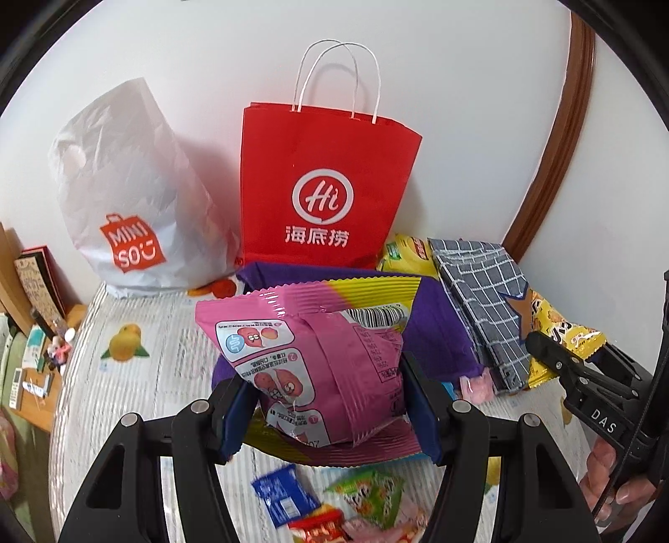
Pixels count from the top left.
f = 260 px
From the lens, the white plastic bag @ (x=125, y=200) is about 0.212 m away.
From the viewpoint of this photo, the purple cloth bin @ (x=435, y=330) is 0.384 m away.
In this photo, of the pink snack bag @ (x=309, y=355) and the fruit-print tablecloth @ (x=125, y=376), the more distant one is the fruit-print tablecloth.
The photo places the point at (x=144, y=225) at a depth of 0.252 m.
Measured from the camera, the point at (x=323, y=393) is 0.081 m away.
